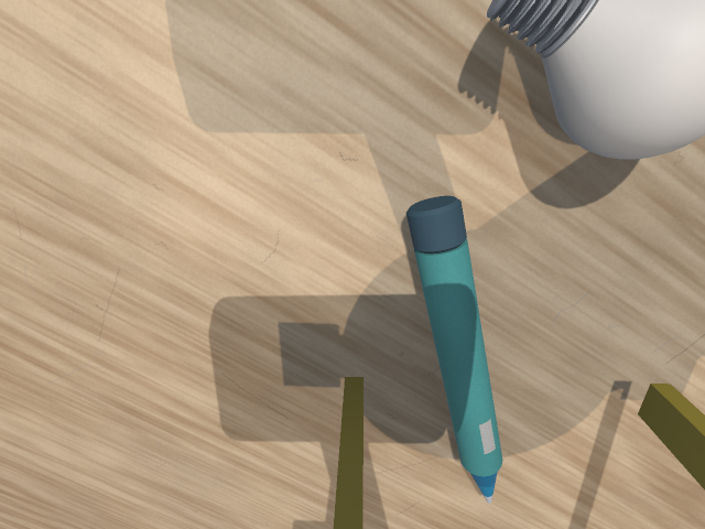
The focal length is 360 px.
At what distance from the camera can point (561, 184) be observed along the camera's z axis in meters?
0.094

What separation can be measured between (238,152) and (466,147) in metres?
0.059

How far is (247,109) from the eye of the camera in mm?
91

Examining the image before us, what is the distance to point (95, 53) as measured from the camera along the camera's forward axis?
0.088m

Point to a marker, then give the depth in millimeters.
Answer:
[457,333], 96 millimeters

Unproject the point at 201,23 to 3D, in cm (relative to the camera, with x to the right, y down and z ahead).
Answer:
(-3.5, -5.6, 8.5)

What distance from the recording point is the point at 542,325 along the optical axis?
10.9 centimetres

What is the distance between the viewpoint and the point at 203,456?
14.0 cm

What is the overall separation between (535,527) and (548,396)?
0.219 ft

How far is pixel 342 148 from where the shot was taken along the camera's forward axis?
9.3 cm

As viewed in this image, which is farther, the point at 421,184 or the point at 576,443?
the point at 576,443

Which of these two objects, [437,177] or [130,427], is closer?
[437,177]

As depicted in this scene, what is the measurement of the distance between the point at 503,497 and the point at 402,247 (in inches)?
4.34

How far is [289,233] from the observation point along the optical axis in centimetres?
10.3

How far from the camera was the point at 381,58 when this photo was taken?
3.35 inches

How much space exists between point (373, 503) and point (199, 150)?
0.143 metres

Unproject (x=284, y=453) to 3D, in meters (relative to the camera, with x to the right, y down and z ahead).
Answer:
(-0.026, 0.072, 0.137)

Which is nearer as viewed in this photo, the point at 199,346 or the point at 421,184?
the point at 421,184

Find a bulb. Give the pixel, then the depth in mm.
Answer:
[619,69], 60 mm
